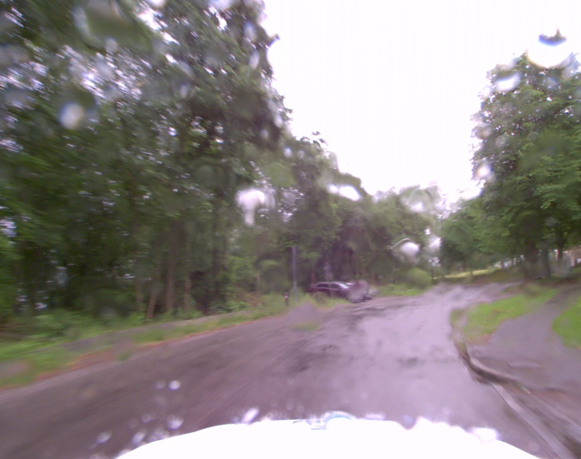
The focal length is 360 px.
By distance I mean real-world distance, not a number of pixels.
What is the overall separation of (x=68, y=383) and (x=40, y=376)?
855mm

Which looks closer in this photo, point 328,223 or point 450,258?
point 328,223

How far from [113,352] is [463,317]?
432 inches

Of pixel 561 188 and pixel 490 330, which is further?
pixel 561 188

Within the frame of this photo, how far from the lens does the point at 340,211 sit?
48861mm

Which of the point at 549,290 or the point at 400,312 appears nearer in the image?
the point at 400,312

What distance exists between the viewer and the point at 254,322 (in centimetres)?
1388

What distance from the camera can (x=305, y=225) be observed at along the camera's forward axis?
43.6 m

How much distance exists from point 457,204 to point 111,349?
2502 inches

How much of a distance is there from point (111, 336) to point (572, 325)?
11.0 metres

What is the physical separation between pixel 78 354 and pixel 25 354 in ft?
3.94

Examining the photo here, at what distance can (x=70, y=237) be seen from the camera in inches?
935

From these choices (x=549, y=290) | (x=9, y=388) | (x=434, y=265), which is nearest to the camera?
(x=9, y=388)

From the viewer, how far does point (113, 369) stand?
663 cm

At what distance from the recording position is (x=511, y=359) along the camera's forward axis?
18.4ft

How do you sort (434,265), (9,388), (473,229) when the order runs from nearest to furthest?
(9,388)
(473,229)
(434,265)

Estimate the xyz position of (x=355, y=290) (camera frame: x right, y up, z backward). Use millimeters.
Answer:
(5193, -4747, -27579)

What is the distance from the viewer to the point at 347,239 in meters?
46.3

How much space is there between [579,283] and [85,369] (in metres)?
25.4

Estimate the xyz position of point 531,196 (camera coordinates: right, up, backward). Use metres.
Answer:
(15.49, 2.08, -22.57)

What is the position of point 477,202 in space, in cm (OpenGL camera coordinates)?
(1386, 192, -2621)

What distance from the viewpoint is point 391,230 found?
4792 cm

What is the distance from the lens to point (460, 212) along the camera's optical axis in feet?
203
